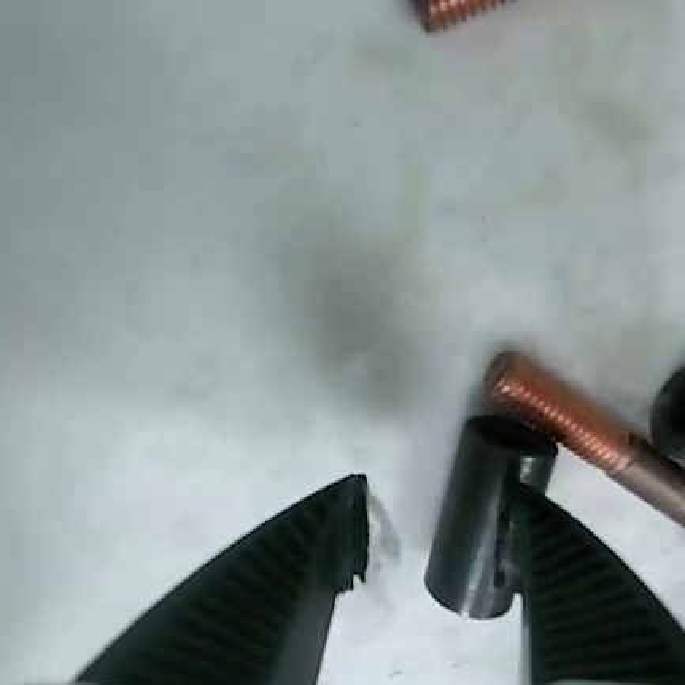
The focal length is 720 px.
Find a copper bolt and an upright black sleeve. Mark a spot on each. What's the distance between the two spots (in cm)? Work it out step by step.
Copper bolt: at (647, 479), depth ≈ 13.4 cm
Upright black sleeve: at (487, 515), depth ≈ 13.1 cm
Gap across the image ≈ 3.1 cm
Depth gap = 13.4 − 13.1 = 0.3 cm
Straight-line distance = √(gap across the image² + depth gap²) = √(3.1² + 0.3²) = 3.1 cm
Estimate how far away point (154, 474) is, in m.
0.14
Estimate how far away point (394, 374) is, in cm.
13.1
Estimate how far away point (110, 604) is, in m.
0.15
